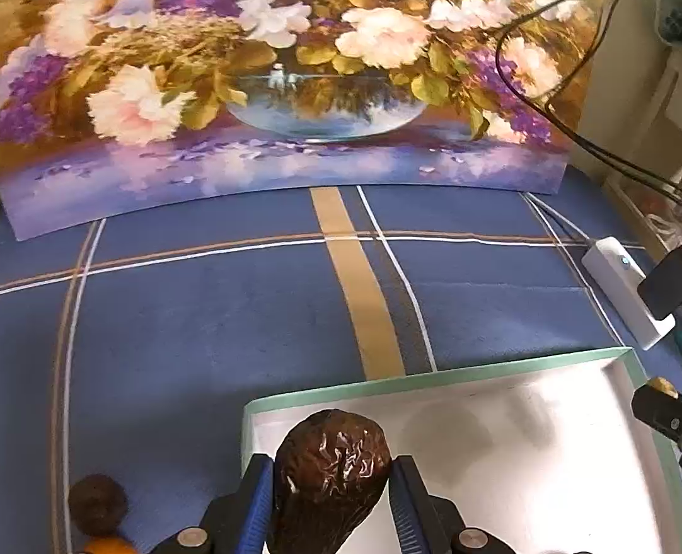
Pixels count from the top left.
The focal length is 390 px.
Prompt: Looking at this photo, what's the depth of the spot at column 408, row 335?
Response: 9.7in

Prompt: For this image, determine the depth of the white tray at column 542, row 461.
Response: 8.0in

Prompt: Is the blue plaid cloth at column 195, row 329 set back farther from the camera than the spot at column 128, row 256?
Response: no

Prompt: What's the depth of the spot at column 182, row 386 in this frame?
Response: 8.2in

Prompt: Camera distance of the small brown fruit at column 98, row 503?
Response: 5.1in

